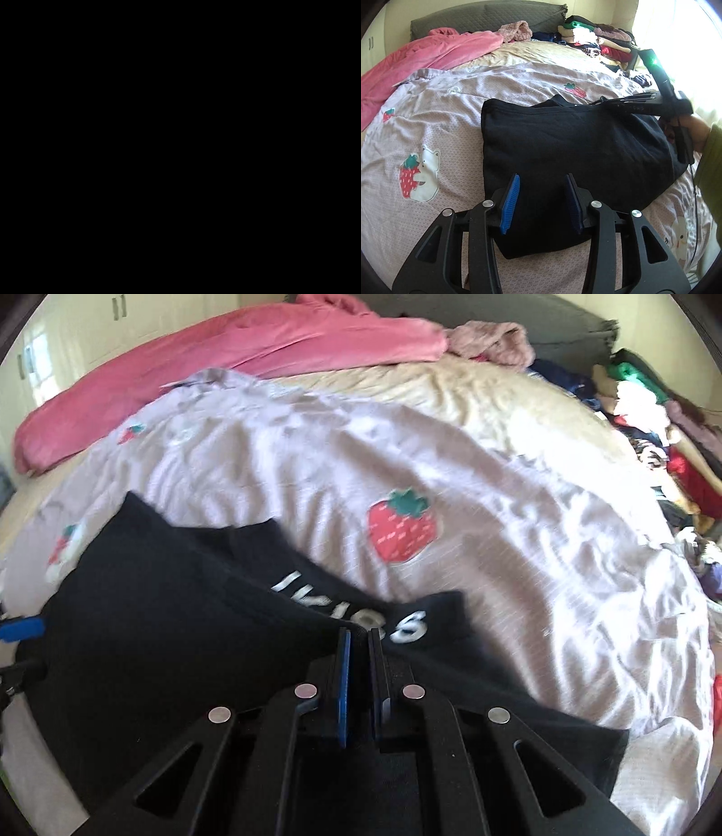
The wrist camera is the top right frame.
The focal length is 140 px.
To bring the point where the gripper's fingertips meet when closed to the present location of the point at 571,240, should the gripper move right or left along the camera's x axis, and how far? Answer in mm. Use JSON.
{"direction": "right", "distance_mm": 29}

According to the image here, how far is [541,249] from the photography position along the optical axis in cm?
9.7

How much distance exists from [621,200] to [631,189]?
24 millimetres

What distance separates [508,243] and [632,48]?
213.3 cm

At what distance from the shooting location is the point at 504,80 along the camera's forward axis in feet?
0.980

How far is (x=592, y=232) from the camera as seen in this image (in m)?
0.062

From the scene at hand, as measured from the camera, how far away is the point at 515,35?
108.6 centimetres

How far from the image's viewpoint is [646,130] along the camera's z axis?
0.204 meters

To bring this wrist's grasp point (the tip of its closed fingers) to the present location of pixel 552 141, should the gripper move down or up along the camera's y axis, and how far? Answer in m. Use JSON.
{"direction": "up", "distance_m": 0.037}

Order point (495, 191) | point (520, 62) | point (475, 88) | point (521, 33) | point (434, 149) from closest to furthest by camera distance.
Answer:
1. point (495, 191)
2. point (434, 149)
3. point (475, 88)
4. point (520, 62)
5. point (521, 33)

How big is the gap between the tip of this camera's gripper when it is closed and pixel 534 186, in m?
0.009

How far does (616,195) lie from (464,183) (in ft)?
0.585

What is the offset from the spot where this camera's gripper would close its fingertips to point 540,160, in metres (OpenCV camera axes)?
(0.000, -0.017, 0.023)

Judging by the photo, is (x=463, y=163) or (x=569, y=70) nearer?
(x=463, y=163)

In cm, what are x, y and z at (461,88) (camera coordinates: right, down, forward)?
(-18.8, -13.1, 27.3)

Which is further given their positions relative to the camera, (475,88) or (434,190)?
(475,88)

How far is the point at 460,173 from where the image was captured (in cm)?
15.2

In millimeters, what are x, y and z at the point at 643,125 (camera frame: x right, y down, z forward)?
(192, -35, 208)

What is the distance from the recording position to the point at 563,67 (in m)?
0.435

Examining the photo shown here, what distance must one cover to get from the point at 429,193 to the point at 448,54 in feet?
2.210

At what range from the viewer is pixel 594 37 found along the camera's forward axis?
1.170 meters

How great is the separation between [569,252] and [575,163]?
3.96 inches

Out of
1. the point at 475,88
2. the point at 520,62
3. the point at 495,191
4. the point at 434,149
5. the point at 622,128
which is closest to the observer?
the point at 495,191

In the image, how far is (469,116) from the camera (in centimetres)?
21.8

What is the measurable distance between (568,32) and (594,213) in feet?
6.026

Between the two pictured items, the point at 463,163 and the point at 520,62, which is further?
the point at 520,62

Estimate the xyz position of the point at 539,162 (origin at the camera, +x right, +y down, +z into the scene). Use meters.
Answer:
(-0.002, 0.019, 0.151)
